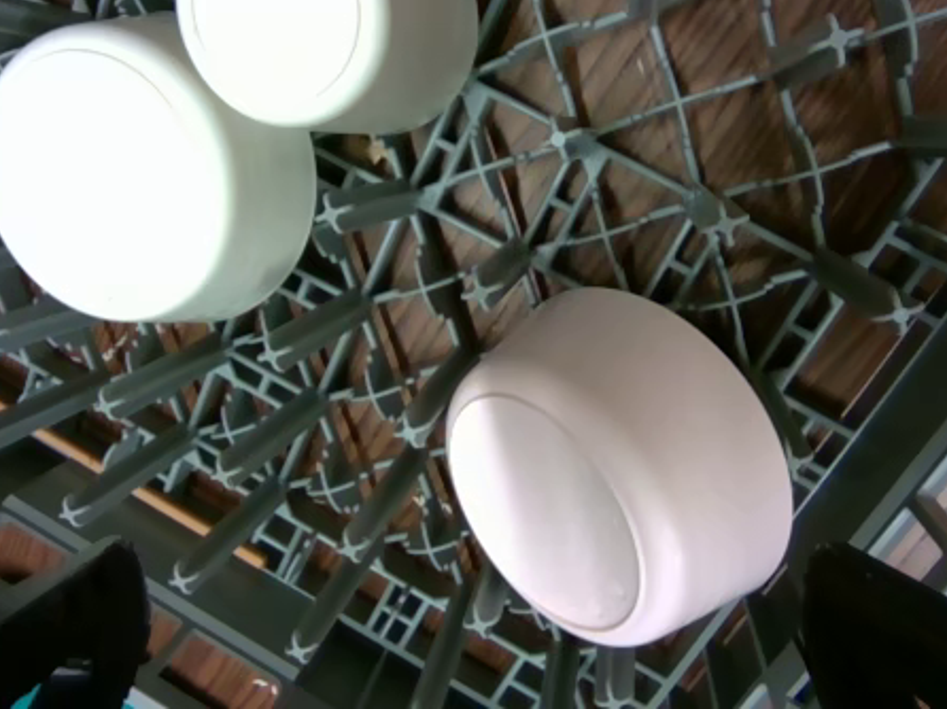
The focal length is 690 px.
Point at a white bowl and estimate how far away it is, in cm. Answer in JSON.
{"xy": [621, 472], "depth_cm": 18.3}
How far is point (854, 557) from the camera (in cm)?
8.5
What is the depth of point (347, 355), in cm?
31.8
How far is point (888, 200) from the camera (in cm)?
25.2
